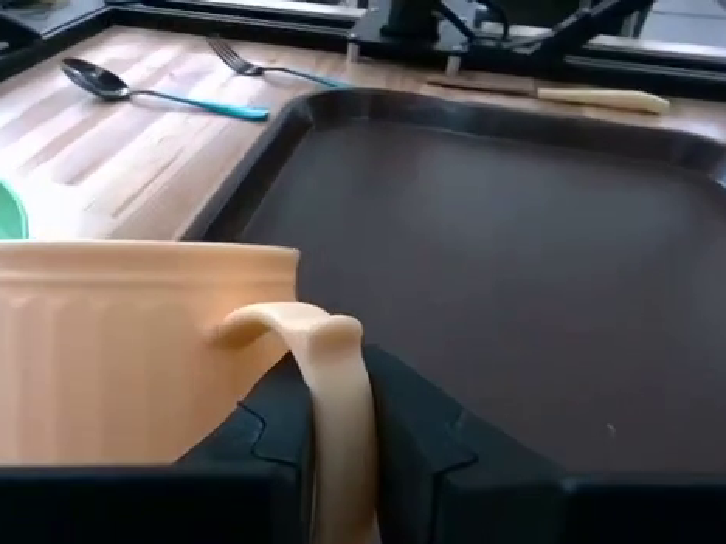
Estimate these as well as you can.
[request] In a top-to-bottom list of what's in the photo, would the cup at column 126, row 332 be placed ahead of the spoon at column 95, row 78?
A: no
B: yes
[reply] A
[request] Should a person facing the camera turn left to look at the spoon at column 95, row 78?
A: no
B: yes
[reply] A
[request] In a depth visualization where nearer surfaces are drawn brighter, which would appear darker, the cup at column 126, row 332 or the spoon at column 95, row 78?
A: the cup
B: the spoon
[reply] B
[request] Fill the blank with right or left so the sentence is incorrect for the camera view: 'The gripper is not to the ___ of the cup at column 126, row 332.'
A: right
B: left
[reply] A
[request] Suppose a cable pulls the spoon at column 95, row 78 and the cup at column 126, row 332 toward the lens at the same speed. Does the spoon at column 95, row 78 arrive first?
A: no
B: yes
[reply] A
